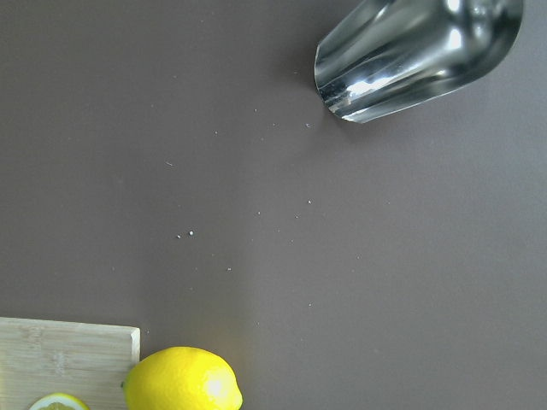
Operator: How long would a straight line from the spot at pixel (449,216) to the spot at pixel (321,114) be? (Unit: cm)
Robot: Estimated: 13.6 centimetres.
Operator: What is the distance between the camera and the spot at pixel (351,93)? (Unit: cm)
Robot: Around 30.9 centimetres.
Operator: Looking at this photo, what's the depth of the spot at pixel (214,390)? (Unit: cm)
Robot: Maybe 30.4 centimetres.
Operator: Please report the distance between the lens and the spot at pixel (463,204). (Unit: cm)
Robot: Looks like 32.7 centimetres.
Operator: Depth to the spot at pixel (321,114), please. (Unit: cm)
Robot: The spot at pixel (321,114) sits about 32.6 centimetres away.
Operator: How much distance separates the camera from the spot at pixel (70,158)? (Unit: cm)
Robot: 33.7 centimetres or so.
